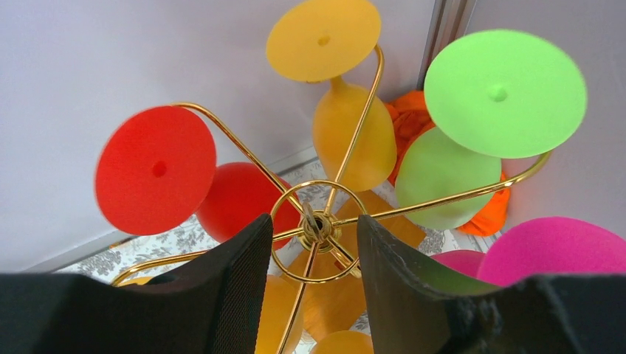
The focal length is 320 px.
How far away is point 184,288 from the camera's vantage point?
59mm

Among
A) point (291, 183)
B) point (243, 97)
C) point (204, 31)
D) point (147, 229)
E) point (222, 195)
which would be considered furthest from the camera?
point (291, 183)

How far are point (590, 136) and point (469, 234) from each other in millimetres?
239

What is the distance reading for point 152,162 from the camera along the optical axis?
0.579 ft

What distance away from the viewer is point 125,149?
18.1 centimetres

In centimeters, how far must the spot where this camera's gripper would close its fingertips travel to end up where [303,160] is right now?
40.0

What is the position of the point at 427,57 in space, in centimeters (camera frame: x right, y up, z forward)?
(15.3, 16.8, 43.4)

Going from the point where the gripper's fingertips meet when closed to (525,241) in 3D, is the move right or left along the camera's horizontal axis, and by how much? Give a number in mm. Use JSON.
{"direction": "right", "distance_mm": 90}

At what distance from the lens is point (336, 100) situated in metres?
0.25

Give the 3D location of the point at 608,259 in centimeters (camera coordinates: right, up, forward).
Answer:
(11.8, -3.2, 12.8)

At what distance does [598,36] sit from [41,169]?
54.0 cm

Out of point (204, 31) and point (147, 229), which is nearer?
point (147, 229)

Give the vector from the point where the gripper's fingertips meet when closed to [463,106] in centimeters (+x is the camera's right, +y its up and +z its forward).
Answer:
(7.6, 5.6, 1.2)

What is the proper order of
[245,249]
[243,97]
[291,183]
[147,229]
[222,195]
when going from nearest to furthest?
[245,249] → [147,229] → [222,195] → [243,97] → [291,183]

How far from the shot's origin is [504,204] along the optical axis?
1.425 feet

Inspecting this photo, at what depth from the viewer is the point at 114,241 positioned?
55.3 cm

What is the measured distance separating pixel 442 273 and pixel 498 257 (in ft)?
0.23

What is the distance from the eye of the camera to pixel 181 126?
0.585ft

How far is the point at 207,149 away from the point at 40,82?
0.21 meters

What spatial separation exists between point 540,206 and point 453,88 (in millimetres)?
284

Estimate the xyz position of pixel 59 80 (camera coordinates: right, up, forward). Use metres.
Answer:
(-0.224, 0.088, 0.276)

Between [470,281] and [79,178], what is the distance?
469 millimetres

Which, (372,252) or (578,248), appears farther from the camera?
(578,248)

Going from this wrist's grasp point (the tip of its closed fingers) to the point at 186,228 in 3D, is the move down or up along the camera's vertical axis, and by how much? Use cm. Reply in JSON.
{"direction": "down", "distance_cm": 6.2}

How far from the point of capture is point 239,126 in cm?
43.2

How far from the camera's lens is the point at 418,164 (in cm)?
25.6

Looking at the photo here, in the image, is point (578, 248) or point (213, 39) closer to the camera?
point (578, 248)
